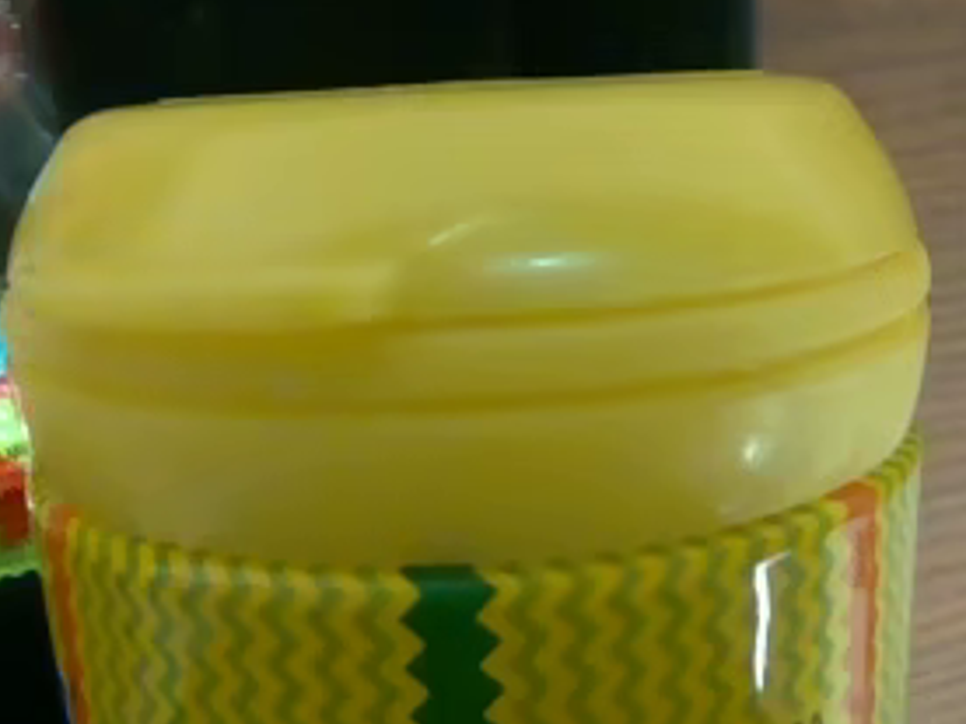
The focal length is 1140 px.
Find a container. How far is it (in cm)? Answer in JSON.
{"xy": [470, 341], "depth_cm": 5.6}
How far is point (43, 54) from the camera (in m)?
0.149
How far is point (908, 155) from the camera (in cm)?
19.5
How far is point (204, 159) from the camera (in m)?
0.061
